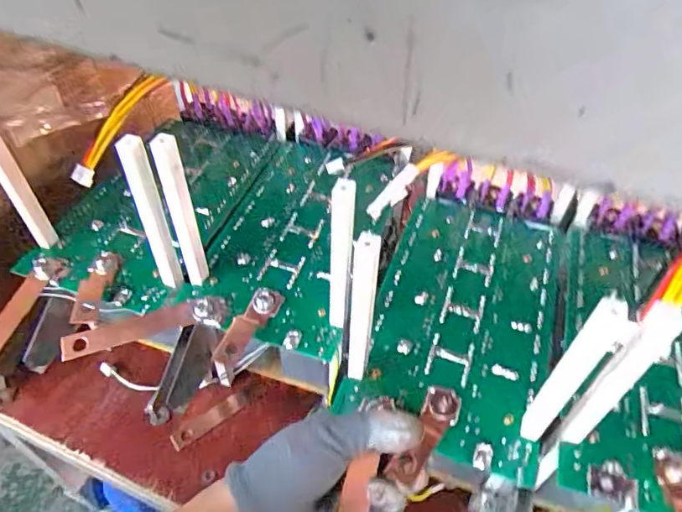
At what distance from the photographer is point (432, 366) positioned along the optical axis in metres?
0.354

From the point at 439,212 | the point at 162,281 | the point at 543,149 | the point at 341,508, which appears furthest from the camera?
the point at 439,212

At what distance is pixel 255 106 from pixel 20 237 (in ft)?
0.880

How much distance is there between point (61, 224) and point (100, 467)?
0.745ft

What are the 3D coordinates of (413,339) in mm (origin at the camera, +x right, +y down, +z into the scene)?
(53, 60, 368)

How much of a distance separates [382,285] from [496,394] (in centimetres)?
11.8

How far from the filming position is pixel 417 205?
468 mm

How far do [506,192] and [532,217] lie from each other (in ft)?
0.106

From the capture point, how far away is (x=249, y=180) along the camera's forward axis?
49.1cm

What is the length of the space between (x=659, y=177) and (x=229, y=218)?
1.342 ft

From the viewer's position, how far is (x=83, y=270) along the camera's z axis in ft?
1.346

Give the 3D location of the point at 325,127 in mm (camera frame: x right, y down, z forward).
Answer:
(-16, -136, 538)

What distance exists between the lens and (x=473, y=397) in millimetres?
338

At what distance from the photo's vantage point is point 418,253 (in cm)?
42.5

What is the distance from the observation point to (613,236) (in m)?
0.437

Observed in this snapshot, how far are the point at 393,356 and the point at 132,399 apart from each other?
317 mm

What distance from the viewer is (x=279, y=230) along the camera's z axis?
1.452 feet

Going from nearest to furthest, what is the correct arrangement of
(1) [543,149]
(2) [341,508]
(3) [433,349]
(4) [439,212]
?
1. (1) [543,149]
2. (2) [341,508]
3. (3) [433,349]
4. (4) [439,212]

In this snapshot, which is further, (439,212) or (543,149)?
(439,212)

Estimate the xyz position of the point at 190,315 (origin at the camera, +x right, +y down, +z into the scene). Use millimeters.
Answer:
(-112, 44, 378)

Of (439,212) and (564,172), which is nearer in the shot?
(564,172)

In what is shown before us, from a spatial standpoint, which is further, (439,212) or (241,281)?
(439,212)

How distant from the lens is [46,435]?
1.605 ft
